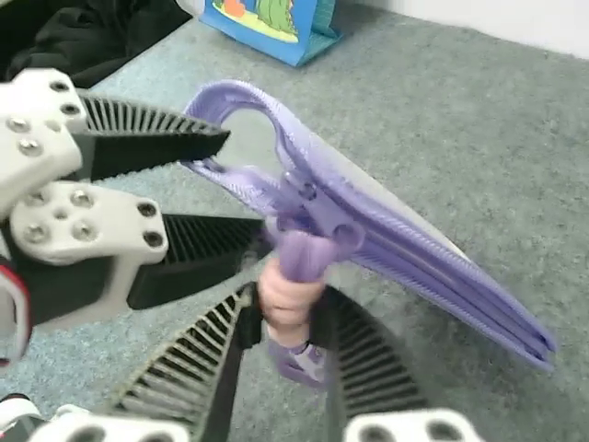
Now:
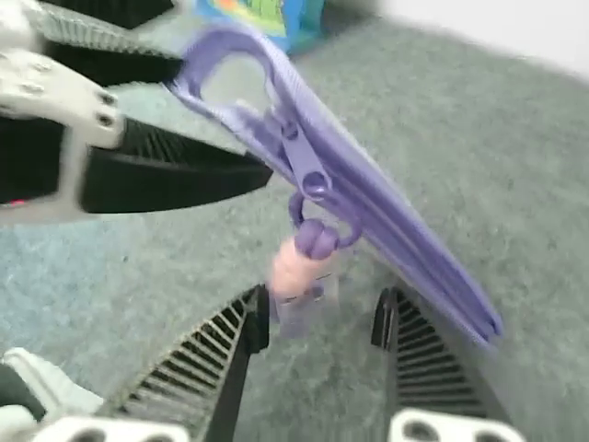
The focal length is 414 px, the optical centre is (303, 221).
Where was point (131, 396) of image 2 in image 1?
on the gripper
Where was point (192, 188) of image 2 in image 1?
[220, 267]
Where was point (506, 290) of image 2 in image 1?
[544, 307]
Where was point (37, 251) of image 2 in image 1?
hidden
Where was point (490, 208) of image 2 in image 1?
[522, 221]
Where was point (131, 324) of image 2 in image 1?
hidden
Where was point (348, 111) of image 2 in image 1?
[366, 124]
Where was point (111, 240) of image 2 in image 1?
hidden
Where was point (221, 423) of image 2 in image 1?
on the gripper
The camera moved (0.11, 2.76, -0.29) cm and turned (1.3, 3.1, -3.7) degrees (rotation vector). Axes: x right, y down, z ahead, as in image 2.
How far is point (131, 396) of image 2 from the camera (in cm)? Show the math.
In image 1: it moves with the camera, so can't triangulate
Depth by eye ≈ 8.2 cm
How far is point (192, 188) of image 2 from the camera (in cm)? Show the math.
In image 1: (220, 267)
Lens distortion: small
With the camera's turn undone = (220, 267) rotated by (-1.3, -3.1, 3.7) degrees = (193, 271)
Shift in y = 271 - 188 = 83 px
Pixels from centre = 271 - 221 = 50 px
Depth = (focal length × move down - pixels from centre × move ahead) / shift = (414 × 2.76 - 50 × (-0.29)) / 83 = (1142.64 - (-14.5)) / 83 = 1157.14 / 83 = 13.9 cm
